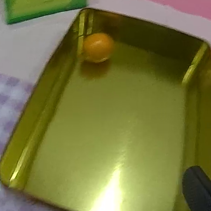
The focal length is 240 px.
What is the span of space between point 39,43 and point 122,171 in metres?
0.197

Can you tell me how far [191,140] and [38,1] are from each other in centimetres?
27.7

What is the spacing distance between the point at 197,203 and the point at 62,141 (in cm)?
16.4

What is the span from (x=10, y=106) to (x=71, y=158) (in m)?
0.088

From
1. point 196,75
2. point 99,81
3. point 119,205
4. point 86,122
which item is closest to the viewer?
point 119,205

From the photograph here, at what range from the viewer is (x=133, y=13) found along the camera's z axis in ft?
1.222

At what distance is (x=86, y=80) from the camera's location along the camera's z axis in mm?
281

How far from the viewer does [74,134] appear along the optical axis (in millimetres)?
241

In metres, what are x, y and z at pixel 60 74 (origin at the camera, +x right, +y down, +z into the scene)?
(-0.052, -0.036, 0.273)

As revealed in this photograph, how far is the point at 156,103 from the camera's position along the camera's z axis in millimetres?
276

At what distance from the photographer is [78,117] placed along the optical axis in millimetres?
253

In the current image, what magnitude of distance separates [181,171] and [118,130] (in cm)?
8.0

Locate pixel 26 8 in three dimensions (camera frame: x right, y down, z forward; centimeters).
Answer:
(-11.3, -14.1, 31.3)

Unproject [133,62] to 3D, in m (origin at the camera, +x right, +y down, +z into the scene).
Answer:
(0.037, -0.055, 0.306)

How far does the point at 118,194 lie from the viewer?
0.213 m

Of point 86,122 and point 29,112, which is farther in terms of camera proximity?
point 86,122

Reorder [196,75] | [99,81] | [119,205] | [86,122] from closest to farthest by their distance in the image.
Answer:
[119,205] → [86,122] → [99,81] → [196,75]

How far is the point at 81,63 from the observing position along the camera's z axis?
295 millimetres

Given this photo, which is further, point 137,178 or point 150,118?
point 150,118

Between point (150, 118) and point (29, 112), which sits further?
point (150, 118)

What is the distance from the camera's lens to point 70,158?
8.93 inches

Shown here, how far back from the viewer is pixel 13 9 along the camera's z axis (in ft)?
1.001

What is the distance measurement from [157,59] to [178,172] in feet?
0.510
